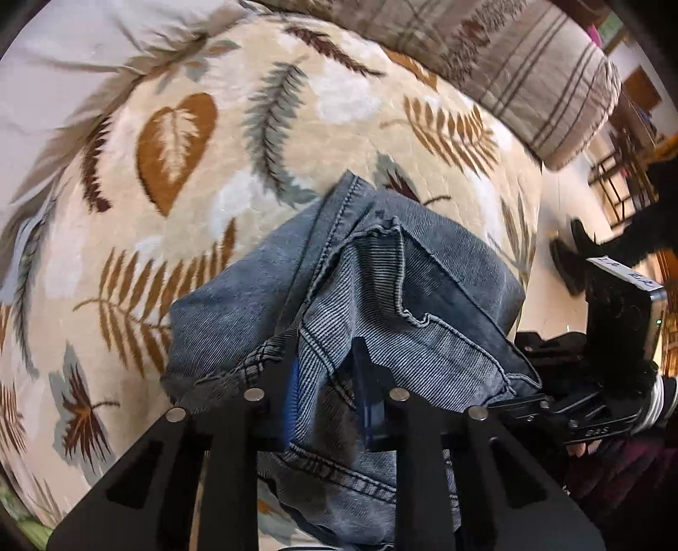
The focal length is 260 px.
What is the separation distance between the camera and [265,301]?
176 millimetres

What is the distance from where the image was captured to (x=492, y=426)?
0.06 m

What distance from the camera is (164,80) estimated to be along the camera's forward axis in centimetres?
24.3

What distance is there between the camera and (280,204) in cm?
21.7

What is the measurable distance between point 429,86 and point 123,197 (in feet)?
1.36

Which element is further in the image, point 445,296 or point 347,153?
point 347,153

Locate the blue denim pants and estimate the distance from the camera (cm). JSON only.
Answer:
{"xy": [381, 288], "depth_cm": 14.5}

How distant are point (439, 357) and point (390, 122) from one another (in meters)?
0.25

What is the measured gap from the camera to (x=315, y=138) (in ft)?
0.79

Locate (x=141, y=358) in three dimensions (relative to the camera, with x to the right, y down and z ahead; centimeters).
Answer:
(-15.6, 6.8, 17.2)

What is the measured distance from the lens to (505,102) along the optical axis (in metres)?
0.26

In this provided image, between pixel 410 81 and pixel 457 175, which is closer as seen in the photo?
pixel 457 175

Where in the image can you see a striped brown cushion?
(529, 71)

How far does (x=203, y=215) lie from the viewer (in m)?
0.21

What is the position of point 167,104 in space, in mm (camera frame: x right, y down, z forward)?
(-204, -222, 233)

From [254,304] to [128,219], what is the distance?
165 mm

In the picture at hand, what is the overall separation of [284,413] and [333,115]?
0.934 ft

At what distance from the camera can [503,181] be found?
256mm

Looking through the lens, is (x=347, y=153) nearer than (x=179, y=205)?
No
